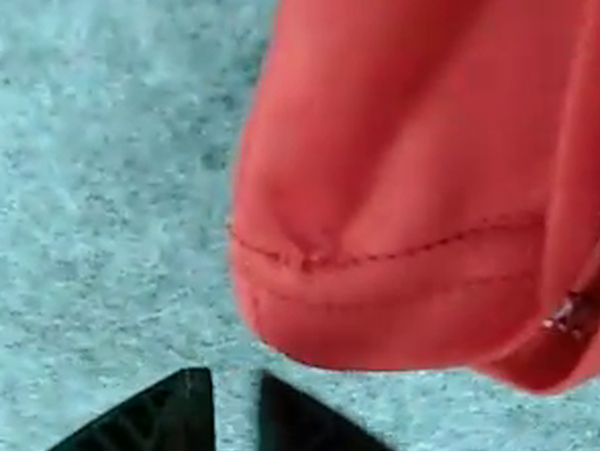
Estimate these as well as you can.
Please tell me the depth of the spot at (174,66) as seen from the camera. (in meters) Answer: ~0.126 m
How far is the spot at (396,439) away from the spot at (462,5) (meters)? Answer: ~0.087 m
Depth to the spot at (462,5), please. (in meters) Answer: ~0.107 m
the camera and the spot at (341,160) less than 0.07 m apart? (yes/no) Answer: no
Please tell me the depth of the spot at (72,21) as seen from the camera. (in meters) Answer: ~0.124 m
